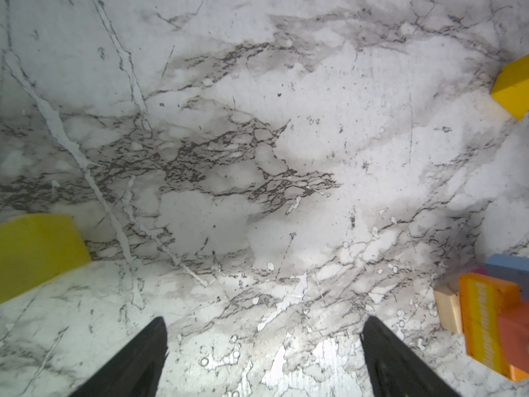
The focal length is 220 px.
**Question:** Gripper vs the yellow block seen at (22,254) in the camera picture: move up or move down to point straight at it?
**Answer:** Up from the camera's view.

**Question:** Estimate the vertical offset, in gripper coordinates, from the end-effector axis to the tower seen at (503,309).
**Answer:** The gripper should go 3.4 centimetres down.

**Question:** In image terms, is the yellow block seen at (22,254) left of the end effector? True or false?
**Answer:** true

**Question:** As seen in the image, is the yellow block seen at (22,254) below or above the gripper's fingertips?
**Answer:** The yellow block seen at (22,254) appears above the gripper's fingertips in the image.

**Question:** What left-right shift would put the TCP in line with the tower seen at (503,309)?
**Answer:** Maybe 15.7 centimetres right.

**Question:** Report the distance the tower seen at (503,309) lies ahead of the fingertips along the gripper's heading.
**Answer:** Close to 3.6 centimetres.

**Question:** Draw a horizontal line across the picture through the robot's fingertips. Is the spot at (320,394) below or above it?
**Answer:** The spot at (320,394) appears below the robot's fingertips in the picture.

